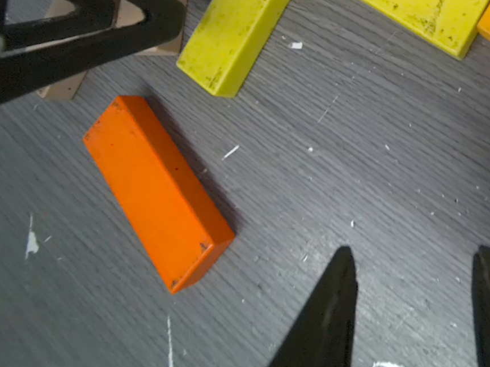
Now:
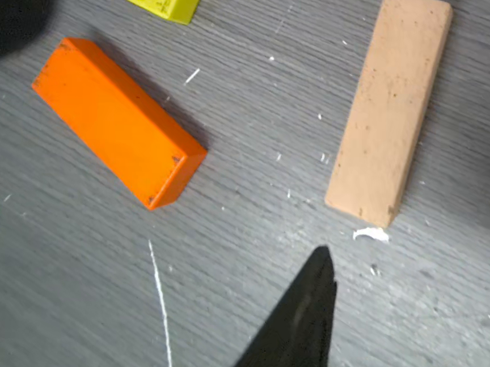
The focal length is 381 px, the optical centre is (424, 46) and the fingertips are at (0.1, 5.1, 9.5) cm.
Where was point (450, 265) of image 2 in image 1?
out of view
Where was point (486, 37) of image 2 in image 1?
out of view
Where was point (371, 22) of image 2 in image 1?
[418, 130]
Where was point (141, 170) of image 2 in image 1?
[169, 251]
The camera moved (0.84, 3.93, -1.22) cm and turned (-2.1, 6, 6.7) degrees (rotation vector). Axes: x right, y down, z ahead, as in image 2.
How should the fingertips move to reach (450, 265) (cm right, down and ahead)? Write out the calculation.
Match in image 1: out of view, so can't triangulate
Depth by eye ≈ 15.8 cm
Right of the camera ≈ 1.1 cm
Down from the camera ≈ 8.5 cm
Offset = (right, down, depth) − fingertips = (1.1, 8.5, 15.8) − (0.1, 5.1, 9.5) = (1.0, 3.4, 6.3) cm
Is that point where the fingertips would close? no
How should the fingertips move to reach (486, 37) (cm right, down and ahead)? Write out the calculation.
Match in image 1: out of view, so can't triangulate
Depth by eye ≈ 16.7 cm
Right of the camera = (x − centre x) × depth ÷ focal length = (486 − 424) × 16.7 ÷ 381 = 2.7 cm
Down from the camera = (y − centre y) × depth ÷ focal length = (37 − 46) × 16.7 ÷ 381 = -0.4 cm
Offset = (right, down, depth) − fingertips = (2.7, -0.4, 16.7) − (0.1, 5.1, 9.5) = (2.6, -5.5, 7.2) cm
Is that point where the fingertips would close? no
